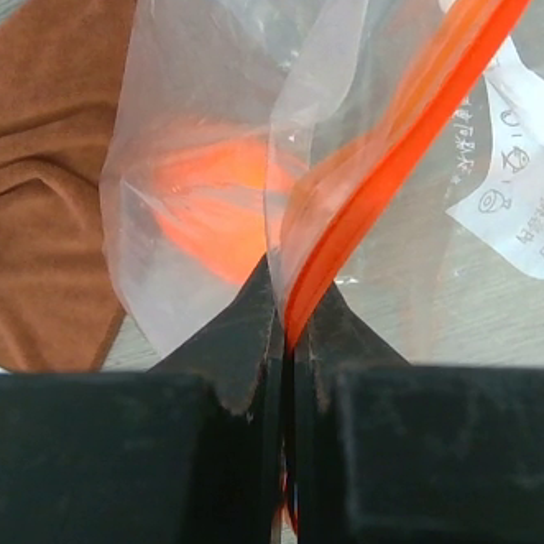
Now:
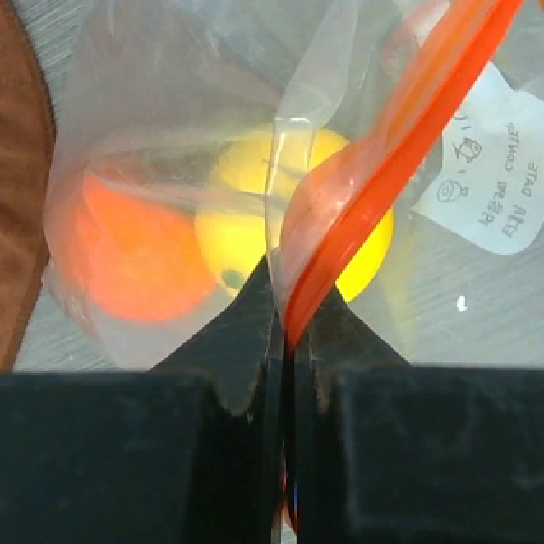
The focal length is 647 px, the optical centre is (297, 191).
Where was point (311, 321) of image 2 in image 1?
on the gripper
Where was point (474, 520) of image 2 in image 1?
on the gripper
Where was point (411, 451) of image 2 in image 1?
on the gripper
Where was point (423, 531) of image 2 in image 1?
on the gripper
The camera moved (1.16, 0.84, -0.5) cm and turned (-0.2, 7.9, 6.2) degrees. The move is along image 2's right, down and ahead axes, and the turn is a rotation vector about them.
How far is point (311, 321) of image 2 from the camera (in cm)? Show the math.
In image 1: it moves with the camera, so can't triangulate
Depth by eye ≈ 10.2 cm
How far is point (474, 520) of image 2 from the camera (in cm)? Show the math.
In image 1: it moves with the camera, so can't triangulate
Depth by eye ≈ 3.0 cm
